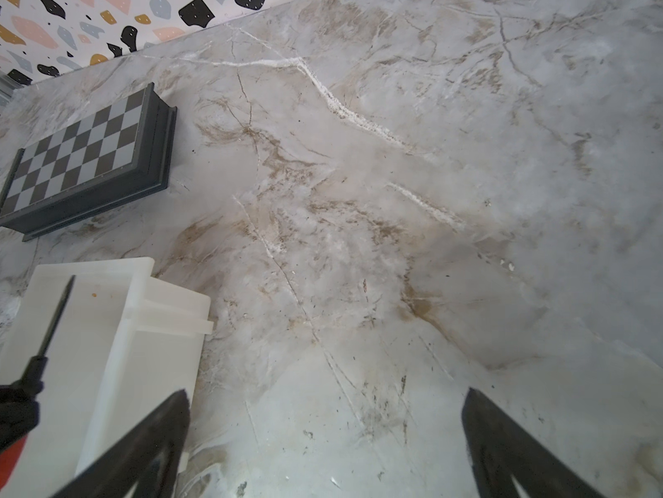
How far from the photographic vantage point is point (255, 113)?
316 mm

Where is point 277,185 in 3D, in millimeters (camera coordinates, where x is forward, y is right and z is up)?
(270, -53, 58)

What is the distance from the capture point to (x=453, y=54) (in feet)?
0.844

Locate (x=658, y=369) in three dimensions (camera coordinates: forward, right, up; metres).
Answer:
(0.148, 0.170, -0.058)

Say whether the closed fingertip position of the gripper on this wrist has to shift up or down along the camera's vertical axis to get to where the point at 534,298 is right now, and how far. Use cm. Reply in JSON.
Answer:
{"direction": "up", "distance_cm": 2.1}

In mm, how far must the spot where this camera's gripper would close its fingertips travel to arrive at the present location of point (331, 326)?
113

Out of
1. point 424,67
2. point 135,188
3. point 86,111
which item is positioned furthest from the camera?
point 86,111

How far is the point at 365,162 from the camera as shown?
0.813 ft

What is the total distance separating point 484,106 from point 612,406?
0.205 m

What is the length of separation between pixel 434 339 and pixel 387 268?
55 mm

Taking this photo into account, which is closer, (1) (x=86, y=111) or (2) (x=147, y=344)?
(2) (x=147, y=344)

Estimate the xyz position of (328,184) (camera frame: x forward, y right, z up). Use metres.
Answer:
(0.252, -0.003, 0.055)

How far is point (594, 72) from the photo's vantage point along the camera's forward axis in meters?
0.212

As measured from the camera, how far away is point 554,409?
0.155m

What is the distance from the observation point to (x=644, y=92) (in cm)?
19.6

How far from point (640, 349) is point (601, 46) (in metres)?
0.210

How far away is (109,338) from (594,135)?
42.2 cm

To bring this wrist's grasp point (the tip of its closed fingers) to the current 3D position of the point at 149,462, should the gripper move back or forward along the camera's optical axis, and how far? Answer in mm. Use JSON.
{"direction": "back", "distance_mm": 22}

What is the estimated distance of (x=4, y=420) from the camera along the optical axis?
15.0 cm

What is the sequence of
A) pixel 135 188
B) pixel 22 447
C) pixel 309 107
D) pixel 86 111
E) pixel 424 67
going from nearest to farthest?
1. pixel 22 447
2. pixel 424 67
3. pixel 309 107
4. pixel 135 188
5. pixel 86 111

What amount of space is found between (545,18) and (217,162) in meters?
0.330

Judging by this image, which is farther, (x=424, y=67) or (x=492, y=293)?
(x=424, y=67)

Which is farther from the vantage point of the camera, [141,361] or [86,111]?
[86,111]

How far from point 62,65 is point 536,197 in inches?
32.80

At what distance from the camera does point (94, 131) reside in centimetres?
34.2

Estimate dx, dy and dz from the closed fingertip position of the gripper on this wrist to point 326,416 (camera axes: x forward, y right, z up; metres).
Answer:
(0.094, -0.001, -0.056)

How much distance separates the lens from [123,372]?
0.531ft
